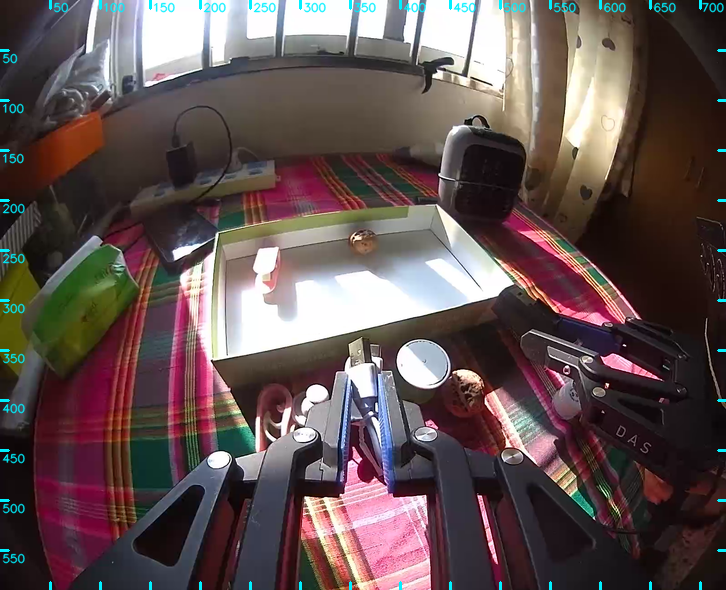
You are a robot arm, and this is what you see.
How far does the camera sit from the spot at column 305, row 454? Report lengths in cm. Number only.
7.0
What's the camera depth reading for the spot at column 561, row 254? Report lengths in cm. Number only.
34.2
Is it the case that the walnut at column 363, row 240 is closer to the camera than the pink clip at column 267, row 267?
no
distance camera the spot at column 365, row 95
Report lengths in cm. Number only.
44.3
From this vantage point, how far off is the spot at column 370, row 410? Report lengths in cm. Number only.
10.3
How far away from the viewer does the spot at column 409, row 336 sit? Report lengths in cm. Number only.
19.8
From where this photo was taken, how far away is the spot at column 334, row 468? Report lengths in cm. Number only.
6.7
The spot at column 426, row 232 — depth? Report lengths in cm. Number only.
32.0
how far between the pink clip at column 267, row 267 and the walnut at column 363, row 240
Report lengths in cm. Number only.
9.4
